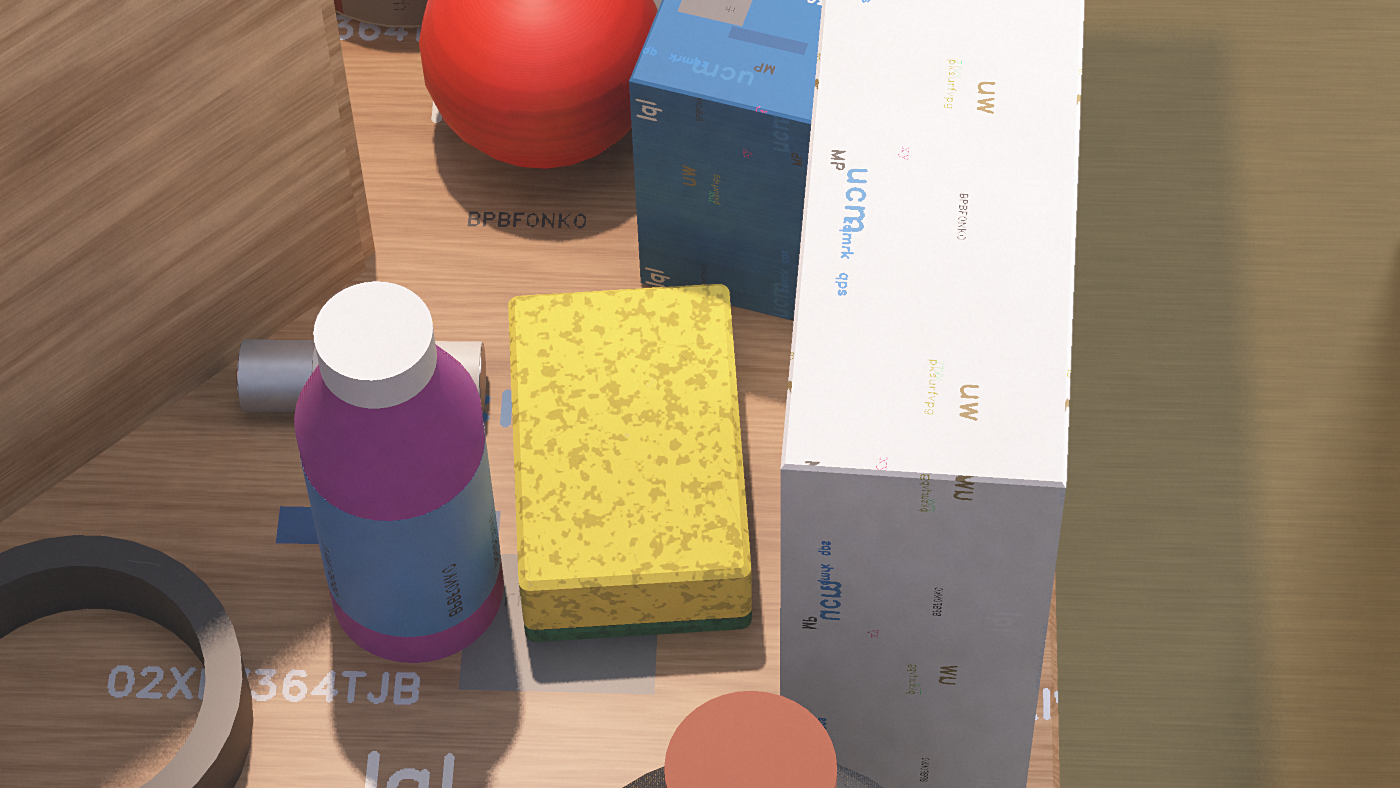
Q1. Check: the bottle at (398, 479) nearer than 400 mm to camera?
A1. no

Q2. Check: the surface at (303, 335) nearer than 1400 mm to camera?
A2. yes

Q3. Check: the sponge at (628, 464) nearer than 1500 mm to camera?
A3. yes

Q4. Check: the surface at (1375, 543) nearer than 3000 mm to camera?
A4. yes

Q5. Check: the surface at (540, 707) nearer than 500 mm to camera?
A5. no

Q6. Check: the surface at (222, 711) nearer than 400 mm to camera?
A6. no

